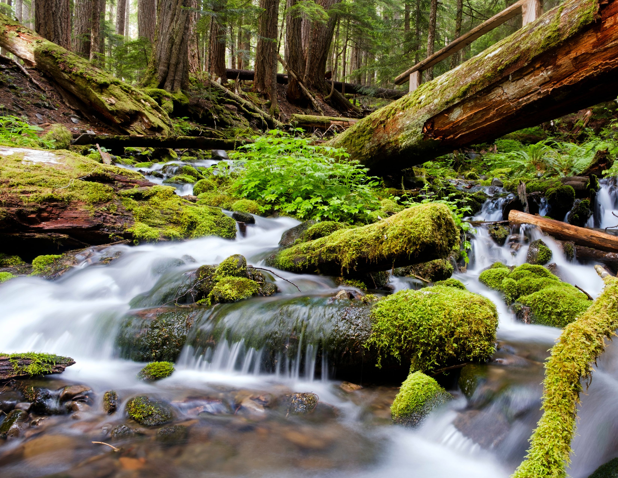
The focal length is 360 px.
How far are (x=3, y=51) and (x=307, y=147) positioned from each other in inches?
913

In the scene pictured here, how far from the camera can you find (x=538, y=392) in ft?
8.13

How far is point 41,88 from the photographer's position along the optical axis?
10.8 meters

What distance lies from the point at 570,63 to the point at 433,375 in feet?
13.9

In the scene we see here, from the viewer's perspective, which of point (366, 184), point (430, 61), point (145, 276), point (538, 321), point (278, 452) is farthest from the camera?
point (430, 61)

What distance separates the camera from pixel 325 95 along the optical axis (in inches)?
765

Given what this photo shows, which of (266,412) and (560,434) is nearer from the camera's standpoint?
(560,434)

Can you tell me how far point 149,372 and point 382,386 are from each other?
83.2 inches

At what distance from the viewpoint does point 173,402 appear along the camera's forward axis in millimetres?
2957

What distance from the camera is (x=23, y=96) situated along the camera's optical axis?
10.3 metres

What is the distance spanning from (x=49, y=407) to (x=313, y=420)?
2052 mm

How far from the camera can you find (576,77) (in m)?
4.43

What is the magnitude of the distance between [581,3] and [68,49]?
1442cm

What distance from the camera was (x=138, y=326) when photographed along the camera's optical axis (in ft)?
12.2

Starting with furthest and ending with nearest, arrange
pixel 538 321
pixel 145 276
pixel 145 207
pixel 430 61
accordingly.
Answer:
pixel 430 61 → pixel 145 207 → pixel 145 276 → pixel 538 321

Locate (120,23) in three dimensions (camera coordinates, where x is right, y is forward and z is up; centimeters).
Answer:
(-1451, 2786, 1664)

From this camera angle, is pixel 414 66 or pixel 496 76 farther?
pixel 414 66

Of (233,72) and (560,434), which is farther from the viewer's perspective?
(233,72)

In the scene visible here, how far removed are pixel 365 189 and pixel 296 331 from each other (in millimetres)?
3398

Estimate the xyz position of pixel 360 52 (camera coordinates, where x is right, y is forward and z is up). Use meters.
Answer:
(3.75, 26.27, 13.55)

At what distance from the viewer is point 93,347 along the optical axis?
3736mm

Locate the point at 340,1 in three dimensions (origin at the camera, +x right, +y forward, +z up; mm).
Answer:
(1640, 18766, 12354)

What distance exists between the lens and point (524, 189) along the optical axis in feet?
25.9
